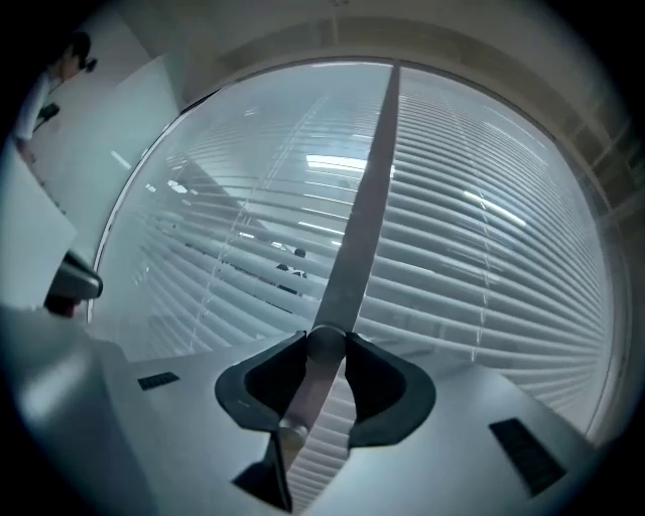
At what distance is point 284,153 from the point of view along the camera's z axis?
21.7 centimetres

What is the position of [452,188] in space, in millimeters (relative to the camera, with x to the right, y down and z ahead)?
(160, -83, 148)

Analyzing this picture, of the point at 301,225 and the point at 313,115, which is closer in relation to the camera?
the point at 301,225

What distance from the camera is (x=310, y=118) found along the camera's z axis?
242mm

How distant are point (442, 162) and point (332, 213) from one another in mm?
176

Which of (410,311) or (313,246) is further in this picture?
(313,246)

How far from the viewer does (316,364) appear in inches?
4.28

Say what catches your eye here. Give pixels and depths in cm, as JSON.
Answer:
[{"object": "small round knob", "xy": [326, 345], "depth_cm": 11.1}]

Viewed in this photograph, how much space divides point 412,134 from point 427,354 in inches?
11.57

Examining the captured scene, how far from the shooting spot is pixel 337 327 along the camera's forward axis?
11.6cm

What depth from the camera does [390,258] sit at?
0.444 ft

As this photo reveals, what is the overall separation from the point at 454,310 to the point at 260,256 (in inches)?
8.34

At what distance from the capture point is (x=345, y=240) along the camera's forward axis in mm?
141

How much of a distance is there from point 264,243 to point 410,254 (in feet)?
0.528

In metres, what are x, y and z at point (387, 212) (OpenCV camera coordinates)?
(0.066, -0.045, 0.148)

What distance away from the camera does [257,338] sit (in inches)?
5.57

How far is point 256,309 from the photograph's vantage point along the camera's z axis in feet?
0.499

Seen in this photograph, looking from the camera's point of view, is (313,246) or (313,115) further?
(313,115)
